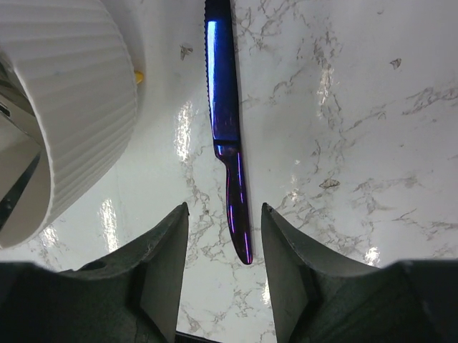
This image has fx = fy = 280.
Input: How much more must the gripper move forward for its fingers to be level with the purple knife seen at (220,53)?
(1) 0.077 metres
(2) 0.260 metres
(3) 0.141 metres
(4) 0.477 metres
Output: 1
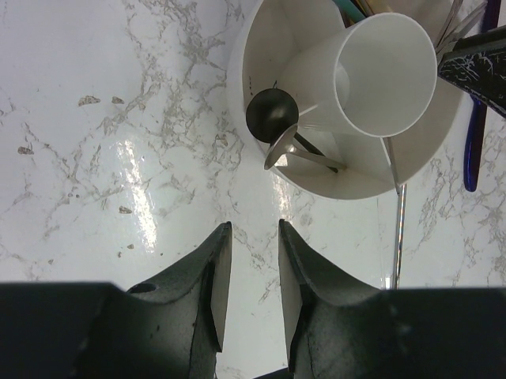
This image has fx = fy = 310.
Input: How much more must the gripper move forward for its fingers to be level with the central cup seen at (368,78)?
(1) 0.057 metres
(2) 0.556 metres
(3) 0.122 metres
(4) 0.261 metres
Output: 3
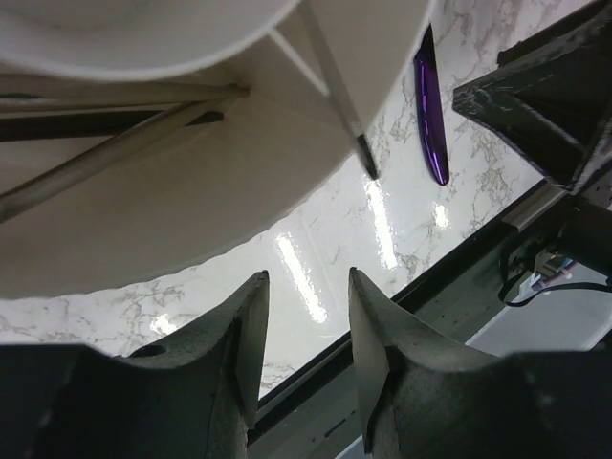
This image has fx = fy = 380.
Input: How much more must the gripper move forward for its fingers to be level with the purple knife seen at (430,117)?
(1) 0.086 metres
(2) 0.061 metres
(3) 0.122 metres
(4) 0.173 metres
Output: 3
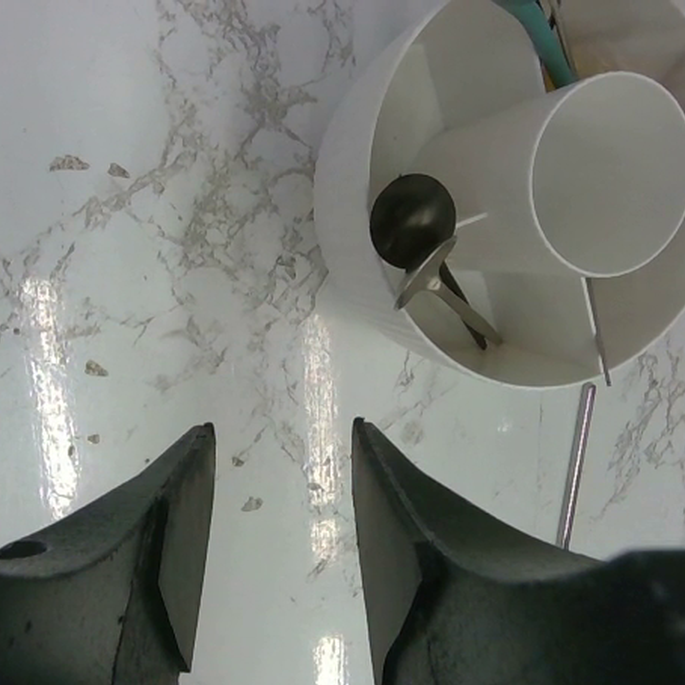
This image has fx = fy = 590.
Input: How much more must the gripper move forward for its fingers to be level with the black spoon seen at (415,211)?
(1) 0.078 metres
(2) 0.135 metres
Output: 1
